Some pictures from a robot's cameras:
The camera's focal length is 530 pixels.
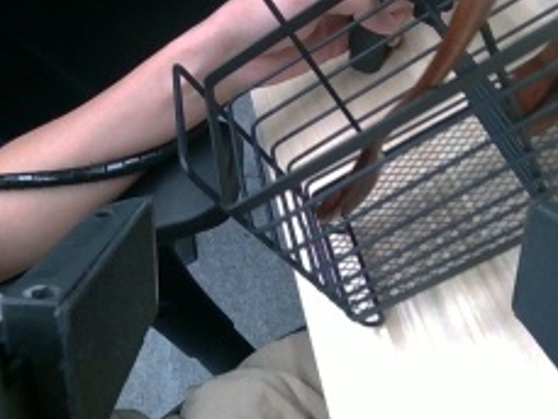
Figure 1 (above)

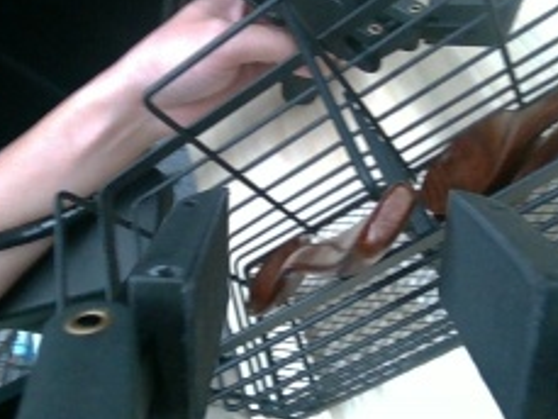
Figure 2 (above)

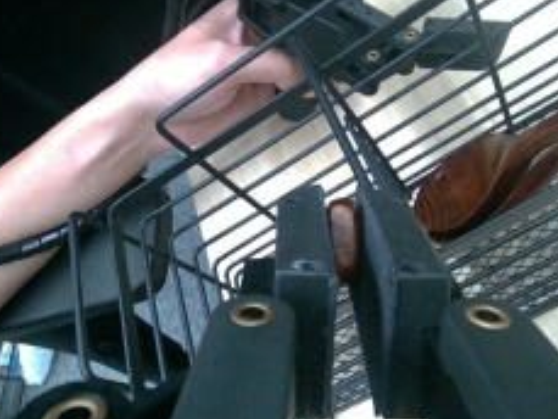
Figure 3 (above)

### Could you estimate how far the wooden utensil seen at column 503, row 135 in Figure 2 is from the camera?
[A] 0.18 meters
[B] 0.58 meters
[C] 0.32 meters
A

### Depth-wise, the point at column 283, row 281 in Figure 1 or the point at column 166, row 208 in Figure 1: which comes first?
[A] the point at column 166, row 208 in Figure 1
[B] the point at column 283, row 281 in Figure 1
A

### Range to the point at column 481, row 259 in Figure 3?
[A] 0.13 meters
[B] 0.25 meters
B

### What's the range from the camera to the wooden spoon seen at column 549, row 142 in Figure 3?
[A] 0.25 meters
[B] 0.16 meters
B

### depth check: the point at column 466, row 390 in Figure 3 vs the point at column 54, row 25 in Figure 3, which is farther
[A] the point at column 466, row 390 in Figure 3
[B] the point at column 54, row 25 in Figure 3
B

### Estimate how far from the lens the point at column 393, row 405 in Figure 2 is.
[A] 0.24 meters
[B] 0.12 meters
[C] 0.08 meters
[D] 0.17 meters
A

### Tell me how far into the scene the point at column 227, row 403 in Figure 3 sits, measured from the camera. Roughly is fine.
0.06 meters

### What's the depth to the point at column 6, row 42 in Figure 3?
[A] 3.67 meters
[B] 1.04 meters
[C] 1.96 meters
B

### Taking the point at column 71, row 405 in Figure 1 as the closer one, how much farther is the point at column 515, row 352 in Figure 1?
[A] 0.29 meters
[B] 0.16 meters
B

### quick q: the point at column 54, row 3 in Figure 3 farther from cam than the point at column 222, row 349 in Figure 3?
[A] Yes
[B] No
A

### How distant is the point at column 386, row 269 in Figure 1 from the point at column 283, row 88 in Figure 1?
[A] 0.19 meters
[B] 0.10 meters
A

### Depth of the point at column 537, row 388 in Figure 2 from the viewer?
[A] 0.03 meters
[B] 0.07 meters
B

